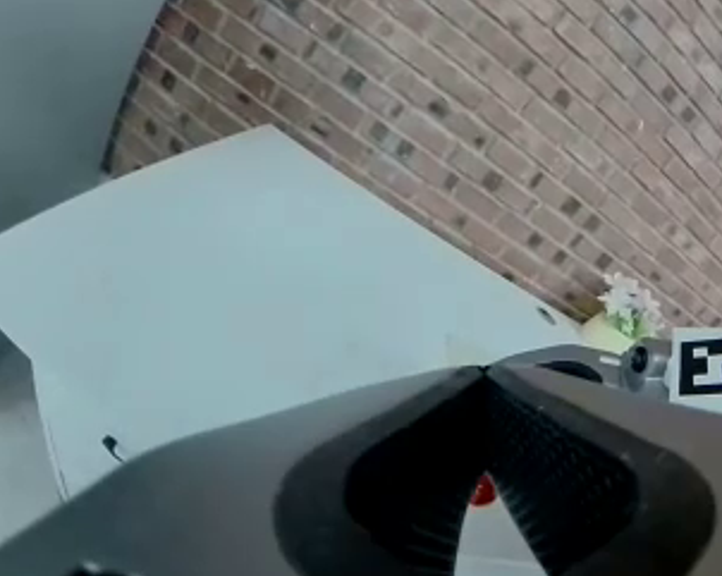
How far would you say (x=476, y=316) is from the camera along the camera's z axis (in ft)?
2.006

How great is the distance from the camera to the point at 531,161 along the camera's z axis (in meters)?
0.659

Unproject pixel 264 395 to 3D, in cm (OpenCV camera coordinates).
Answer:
(-8.4, 9.2, 33.2)

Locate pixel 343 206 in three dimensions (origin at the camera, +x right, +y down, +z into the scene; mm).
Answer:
(-35, -143, 657)

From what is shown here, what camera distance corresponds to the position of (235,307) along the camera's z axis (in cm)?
38.3

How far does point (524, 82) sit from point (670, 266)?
2.123 feet

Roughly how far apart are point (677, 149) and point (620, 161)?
0.159 metres

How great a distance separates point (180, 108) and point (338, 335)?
66.1 centimetres

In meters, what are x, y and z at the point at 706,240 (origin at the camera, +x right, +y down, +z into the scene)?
(0.890, -0.073, 0.665)

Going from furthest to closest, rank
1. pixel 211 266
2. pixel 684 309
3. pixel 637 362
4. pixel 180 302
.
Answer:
pixel 684 309, pixel 211 266, pixel 180 302, pixel 637 362

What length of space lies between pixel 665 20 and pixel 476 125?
487 millimetres

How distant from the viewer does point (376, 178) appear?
74.7cm

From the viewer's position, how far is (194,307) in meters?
0.356

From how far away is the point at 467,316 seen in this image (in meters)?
0.595

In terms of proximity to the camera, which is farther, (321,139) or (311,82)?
(321,139)

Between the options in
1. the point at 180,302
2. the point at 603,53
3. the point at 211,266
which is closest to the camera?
the point at 180,302

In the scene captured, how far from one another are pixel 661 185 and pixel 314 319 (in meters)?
0.798

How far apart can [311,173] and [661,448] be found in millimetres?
689

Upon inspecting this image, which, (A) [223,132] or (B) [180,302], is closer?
(B) [180,302]

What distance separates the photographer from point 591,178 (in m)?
0.649

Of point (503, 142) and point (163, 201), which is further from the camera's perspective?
point (503, 142)

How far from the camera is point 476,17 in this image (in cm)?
52.7

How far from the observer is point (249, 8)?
61.2 cm
